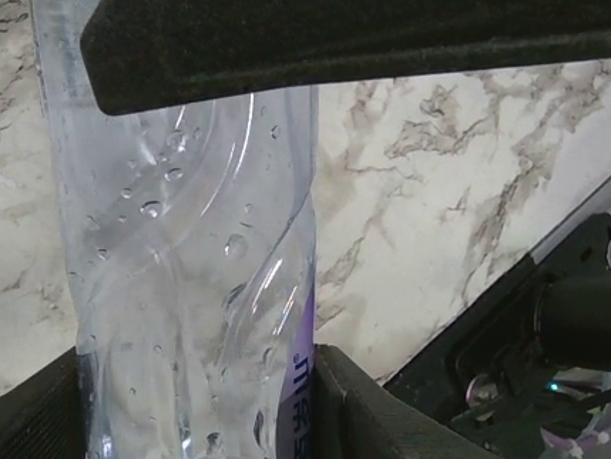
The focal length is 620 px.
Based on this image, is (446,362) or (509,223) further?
(509,223)

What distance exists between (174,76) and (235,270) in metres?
0.037

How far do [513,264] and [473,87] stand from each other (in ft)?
0.395

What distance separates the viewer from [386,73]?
87 millimetres

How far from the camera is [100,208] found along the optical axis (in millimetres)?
102

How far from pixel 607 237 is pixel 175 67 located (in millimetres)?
477

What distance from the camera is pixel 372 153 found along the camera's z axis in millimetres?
364

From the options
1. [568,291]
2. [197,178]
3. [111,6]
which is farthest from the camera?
[568,291]

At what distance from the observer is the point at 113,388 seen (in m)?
0.111

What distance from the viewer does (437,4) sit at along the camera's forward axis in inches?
3.28

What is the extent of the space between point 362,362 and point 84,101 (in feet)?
0.921

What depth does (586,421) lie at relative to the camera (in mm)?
463

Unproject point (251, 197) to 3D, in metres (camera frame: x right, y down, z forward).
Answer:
(-0.010, -0.006, 0.109)

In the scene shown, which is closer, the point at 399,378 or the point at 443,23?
the point at 443,23

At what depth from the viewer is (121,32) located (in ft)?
0.277

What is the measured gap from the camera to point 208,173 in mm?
105

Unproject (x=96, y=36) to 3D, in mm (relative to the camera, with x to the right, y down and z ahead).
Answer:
(-29, -27, 85)

